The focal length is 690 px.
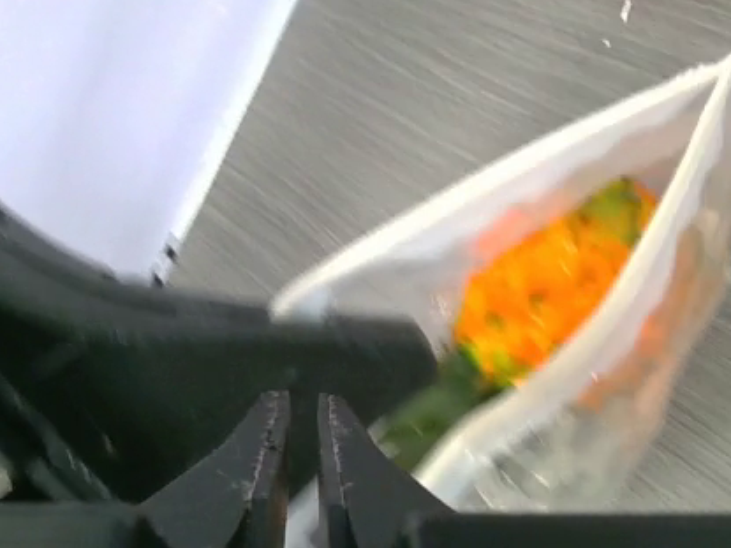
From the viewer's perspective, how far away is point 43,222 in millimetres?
561

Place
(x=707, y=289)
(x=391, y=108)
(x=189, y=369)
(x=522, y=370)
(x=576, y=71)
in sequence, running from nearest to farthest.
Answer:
(x=189, y=369) → (x=522, y=370) → (x=707, y=289) → (x=576, y=71) → (x=391, y=108)

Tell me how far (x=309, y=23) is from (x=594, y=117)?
23.9cm

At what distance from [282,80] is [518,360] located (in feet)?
1.090

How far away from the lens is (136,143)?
1.901 ft

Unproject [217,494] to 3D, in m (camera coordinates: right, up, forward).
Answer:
(-0.019, -0.028, 0.085)

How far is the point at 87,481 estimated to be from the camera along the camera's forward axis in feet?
0.445

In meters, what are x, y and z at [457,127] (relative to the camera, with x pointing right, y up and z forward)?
(0.054, 0.087, 0.425)

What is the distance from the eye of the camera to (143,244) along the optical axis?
0.636m

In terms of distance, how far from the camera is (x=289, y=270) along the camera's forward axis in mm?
489

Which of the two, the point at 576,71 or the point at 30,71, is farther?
the point at 30,71

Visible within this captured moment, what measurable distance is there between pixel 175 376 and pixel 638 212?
0.187 meters

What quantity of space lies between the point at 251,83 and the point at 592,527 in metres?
0.548

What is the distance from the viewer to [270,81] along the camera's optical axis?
0.532m

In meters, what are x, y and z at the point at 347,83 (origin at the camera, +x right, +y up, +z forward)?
(-0.013, 0.129, 0.483)

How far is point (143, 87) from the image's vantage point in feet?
1.828

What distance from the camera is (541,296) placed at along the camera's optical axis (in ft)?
0.880

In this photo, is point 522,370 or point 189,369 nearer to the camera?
point 189,369

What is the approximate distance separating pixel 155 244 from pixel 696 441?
1.600 ft

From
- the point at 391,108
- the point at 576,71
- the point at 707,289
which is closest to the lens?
the point at 707,289

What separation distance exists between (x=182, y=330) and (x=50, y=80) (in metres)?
0.439

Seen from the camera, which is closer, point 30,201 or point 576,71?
point 576,71

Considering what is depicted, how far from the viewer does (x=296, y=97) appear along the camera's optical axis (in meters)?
0.512
